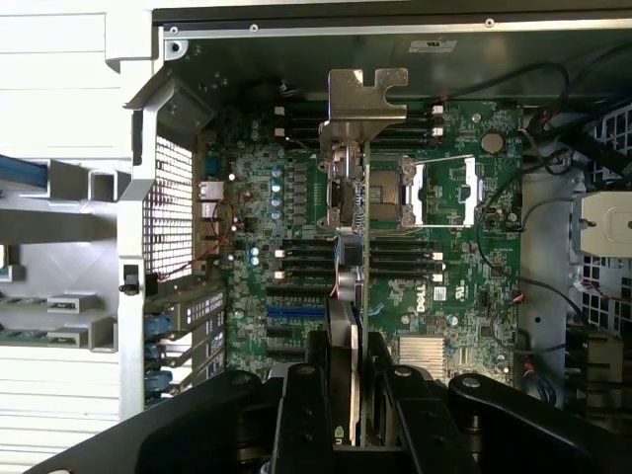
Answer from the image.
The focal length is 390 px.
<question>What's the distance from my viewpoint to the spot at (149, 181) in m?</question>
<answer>Around 0.254 m</answer>
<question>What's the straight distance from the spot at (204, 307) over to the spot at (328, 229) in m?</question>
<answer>Around 0.136 m</answer>
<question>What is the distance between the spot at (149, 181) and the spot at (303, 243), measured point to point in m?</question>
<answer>Around 0.165 m</answer>
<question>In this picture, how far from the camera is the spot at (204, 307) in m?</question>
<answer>Around 0.332 m</answer>
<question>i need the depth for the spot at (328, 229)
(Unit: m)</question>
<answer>Around 0.380 m</answer>
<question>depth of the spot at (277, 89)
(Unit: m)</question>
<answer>Around 0.351 m</answer>
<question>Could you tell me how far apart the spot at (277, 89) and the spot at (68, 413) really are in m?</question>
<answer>Around 0.414 m</answer>
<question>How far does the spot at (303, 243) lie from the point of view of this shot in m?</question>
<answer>Around 0.381 m</answer>
